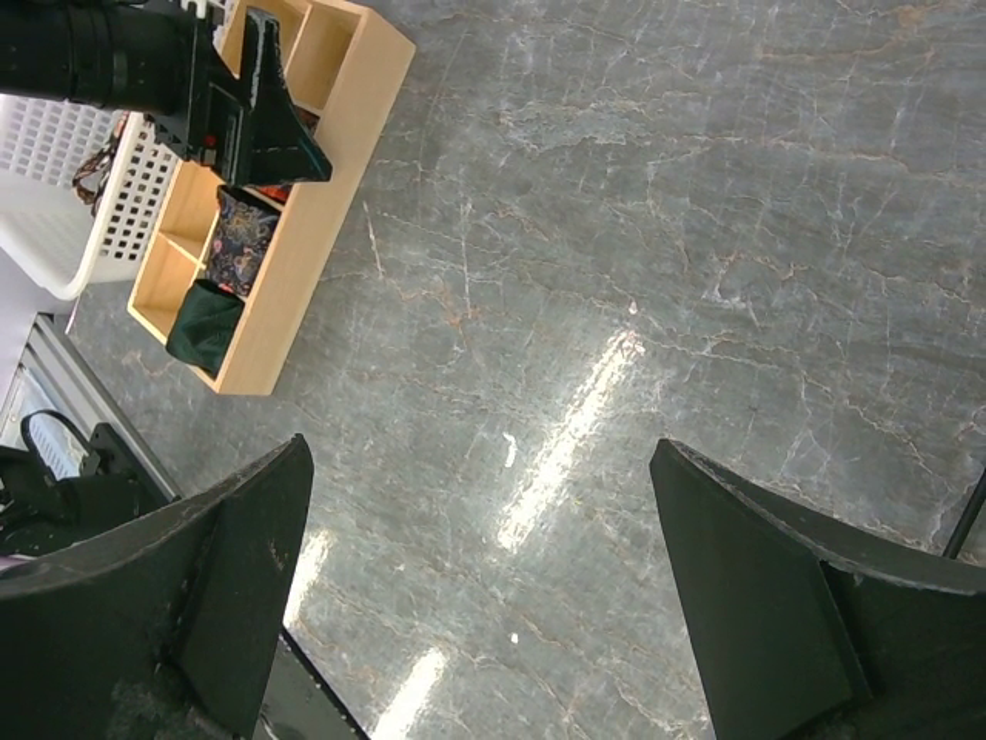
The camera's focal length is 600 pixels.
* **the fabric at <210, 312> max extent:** 6.4 centimeters
